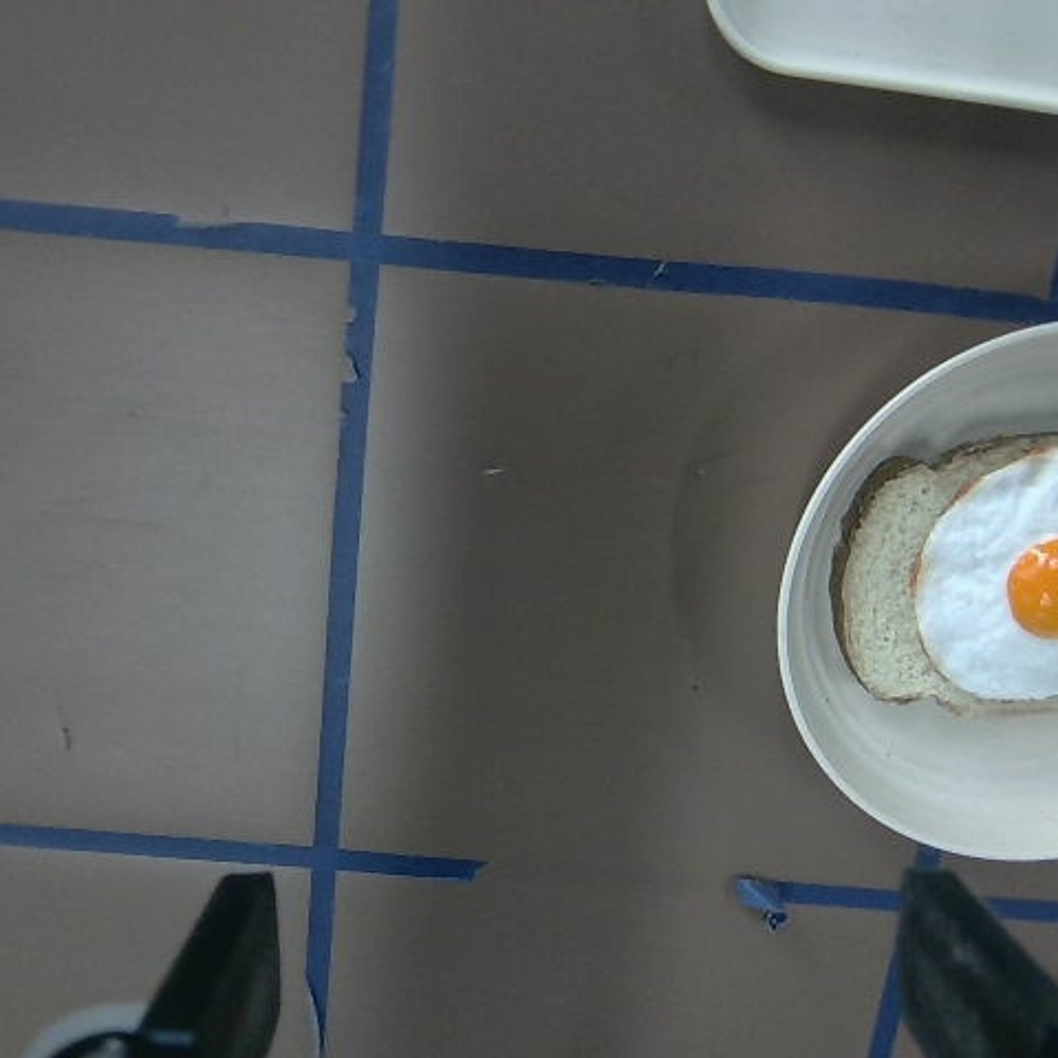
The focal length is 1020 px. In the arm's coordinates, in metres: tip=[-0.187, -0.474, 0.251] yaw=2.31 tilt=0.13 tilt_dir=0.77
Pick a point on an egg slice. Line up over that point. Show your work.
Egg slice: pixel (1054, 563)
Going straight down, the gripper lands at: (533, 540)
Error right in the image ≈ 0.176 m
Error up in the image ≈ -0.005 m
Image right, in the arm's axes = (cos(yaw), sin(yaw)) = (cos(2.31), sin(2.31)) = (-0.674, 0.739)
Image up, in the arm's axes = (-sin(yaw), cos(yaw)) = (-0.739, -0.674)
Move = error right * image right + error up * image up = 0.176 * (-0.674, 0.739) + (-0.005) * (-0.739, -0.674) = (-0.115, 0.133) m
New position = tip + move = (-0.187, -0.474) + (-0.115, 0.133) = (-0.302, -0.341) m
Length of the move = sqrt((-0.115)^2 + 0.133^2) = 0.176 m
Lined up before the move (within 0.02 m)? 0.176 >= 0.02, so no
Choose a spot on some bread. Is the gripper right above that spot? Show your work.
Bread: pixel (902, 497)
Going straight down, the gripper lands at: (533, 540)
Error right in the image ≈ 0.127 m
Error up in the image ≈ 0.017 m
Image right, in the arm's axes = (cos(yaw), sin(yaw)) = (cos(2.31), sin(2.31)) = (-0.674, 0.739)
Image up, in the arm's axes = (-sin(yaw), cos(yaw)) = (-0.739, -0.674)
Move = error right * image right + error up * image up = 0.127 * (-0.674, 0.739) + 0.017 * (-0.739, -0.674) = (-0.098, 0.082) m
New position = tip + move = (-0.187, -0.474) + (-0.098, 0.082) = (-0.285, -0.392) m
Length of the move = sqrt((-0.098)^2 + 0.082^2) = 0.128 m
Lined up (within 0.02 m)? 0.128 >= 0.02, so no
